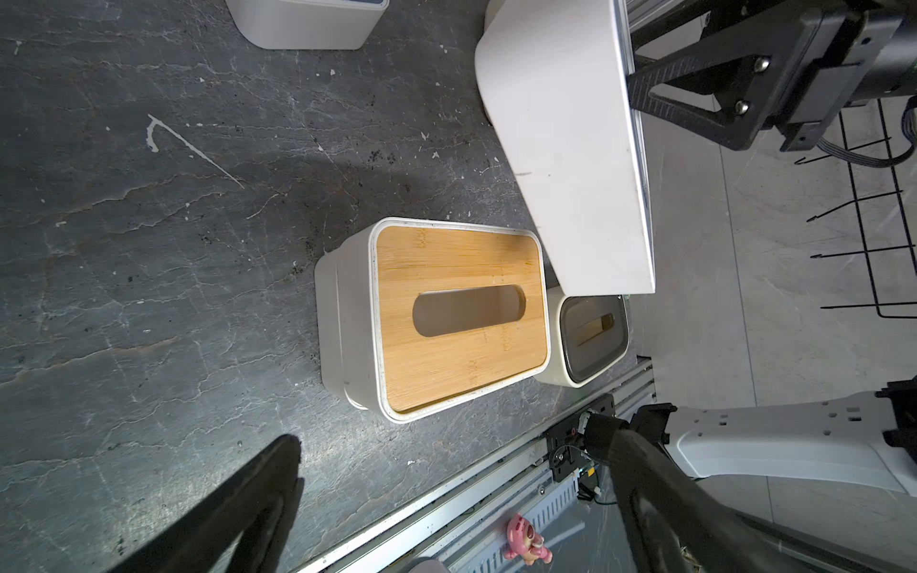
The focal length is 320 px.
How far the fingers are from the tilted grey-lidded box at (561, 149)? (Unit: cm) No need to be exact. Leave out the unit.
14
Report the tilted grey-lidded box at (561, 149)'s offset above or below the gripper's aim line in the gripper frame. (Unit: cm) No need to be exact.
7 up
